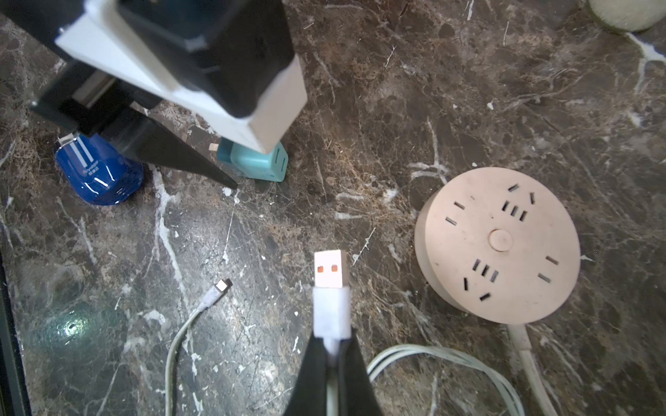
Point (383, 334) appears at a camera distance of 0.180 m.
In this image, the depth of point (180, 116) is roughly 0.237 m.
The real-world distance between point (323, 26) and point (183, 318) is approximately 0.294 m.
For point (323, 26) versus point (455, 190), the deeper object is point (323, 26).
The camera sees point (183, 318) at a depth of 0.196 m.
